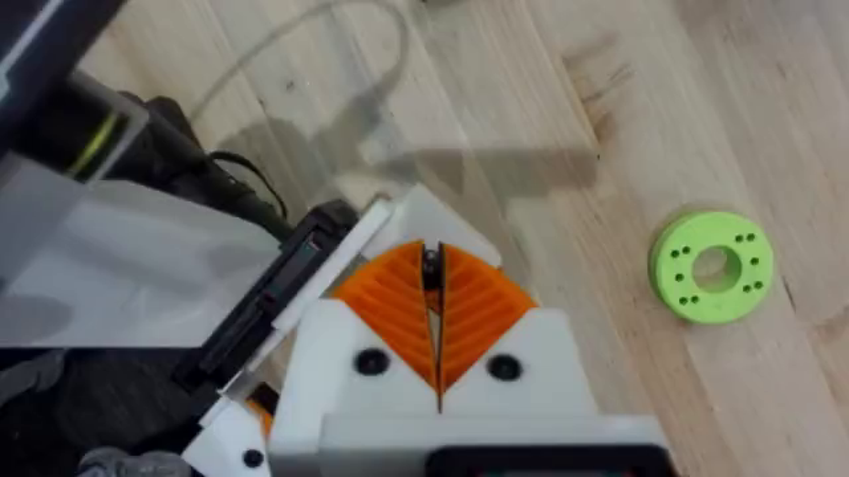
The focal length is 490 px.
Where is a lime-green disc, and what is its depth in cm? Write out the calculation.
Pixel: (711, 302)
Opposite edges: (650, 267), (772, 267)
Size in pixels = 772 - 650 = 122 px
True size: about 9.0 cm
Depth = focal length * true size / size in pixels = 490 * 9.0 / 122 = 36.1 cm
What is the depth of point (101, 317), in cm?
15.7
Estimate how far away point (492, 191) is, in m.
0.388
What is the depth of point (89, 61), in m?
0.384
